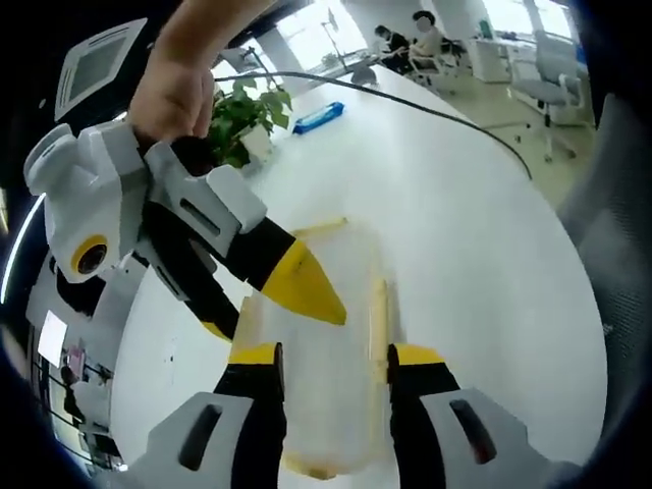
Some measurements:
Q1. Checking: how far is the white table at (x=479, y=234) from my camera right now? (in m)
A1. 0.181 m

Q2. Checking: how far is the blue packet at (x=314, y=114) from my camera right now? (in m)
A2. 0.627 m

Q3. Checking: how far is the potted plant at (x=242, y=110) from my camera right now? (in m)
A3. 0.455 m

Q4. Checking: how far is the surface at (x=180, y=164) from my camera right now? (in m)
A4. 0.077 m

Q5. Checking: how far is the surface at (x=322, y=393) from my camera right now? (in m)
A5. 0.159 m

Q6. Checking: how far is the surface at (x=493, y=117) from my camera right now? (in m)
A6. 1.451 m

